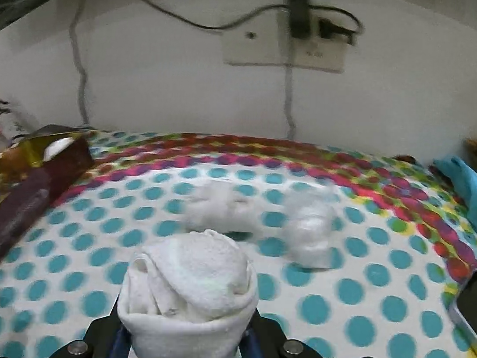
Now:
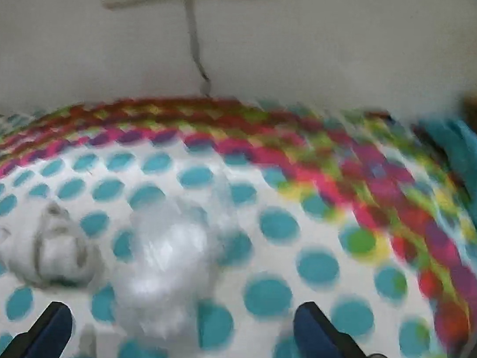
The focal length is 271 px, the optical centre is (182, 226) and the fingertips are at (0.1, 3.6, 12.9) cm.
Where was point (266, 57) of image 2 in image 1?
[334, 116]
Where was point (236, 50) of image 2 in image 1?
[315, 109]
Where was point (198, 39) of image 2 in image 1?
[291, 98]
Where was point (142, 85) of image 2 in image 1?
[242, 126]
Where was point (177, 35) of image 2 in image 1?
[277, 93]
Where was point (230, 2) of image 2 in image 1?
[315, 75]
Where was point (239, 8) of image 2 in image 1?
[320, 80]
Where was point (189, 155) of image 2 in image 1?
[293, 175]
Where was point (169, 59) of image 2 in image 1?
[268, 109]
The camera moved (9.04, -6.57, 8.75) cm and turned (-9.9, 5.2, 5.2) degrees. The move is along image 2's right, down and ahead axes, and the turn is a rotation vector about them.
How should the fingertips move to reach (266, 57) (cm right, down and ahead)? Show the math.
In image 1: (334, 116)
Lens distortion: too large to triangulate
Depth ≈ 21.6 cm
Right of the camera ≈ 8.1 cm
Down from the camera ≈ -16.5 cm
Offset = (right, down, depth) − fingertips = (8.1, -16.5, 21.6) − (0.1, 3.6, 12.9) = (8.0, -20.1, 8.7) cm
Would closing now pinch that exact spot? no
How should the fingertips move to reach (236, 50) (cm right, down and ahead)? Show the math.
In image 1: (315, 109)
Lens distortion: too large to triangulate
Depth ≈ 22.0 cm
Right of the camera ≈ 5.3 cm
Down from the camera ≈ -17.2 cm
Offset = (right, down, depth) − fingertips = (5.3, -17.2, 22.0) − (0.1, 3.6, 12.9) = (5.2, -20.8, 9.1) cm
Would closing now pinch that exact spot? no
